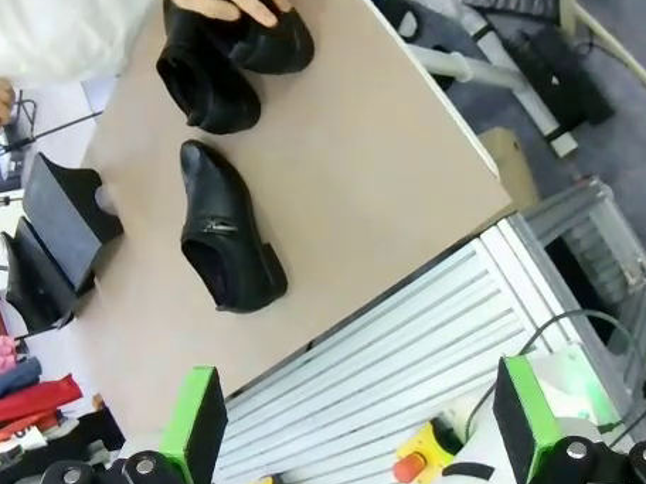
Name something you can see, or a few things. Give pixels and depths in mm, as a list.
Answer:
- lone shoe (227, 232): 666 mm
- stand (61, 224): 983 mm

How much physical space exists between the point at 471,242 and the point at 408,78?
24.7 centimetres

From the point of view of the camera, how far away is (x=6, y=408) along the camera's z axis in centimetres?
190.8

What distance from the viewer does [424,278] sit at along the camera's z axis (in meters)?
0.717

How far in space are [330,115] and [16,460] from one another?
2099 millimetres

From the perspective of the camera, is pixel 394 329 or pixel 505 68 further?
pixel 505 68

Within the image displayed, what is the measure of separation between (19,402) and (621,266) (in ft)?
7.691

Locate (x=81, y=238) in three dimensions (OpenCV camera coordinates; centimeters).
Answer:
(-48.7, -0.5, 96.0)

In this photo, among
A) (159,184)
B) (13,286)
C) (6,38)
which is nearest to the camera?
(6,38)

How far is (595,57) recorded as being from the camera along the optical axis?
112.9cm

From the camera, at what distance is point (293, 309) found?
70.5cm

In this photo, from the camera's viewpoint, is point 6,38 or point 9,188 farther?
point 9,188

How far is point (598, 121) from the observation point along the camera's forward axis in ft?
3.740

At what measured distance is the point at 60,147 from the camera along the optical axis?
3470mm

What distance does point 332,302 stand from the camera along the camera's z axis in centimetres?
65.6

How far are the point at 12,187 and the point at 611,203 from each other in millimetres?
4618

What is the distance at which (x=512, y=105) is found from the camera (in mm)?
1304

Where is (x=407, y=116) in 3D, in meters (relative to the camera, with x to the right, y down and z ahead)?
(0.088, -0.132, 0.528)
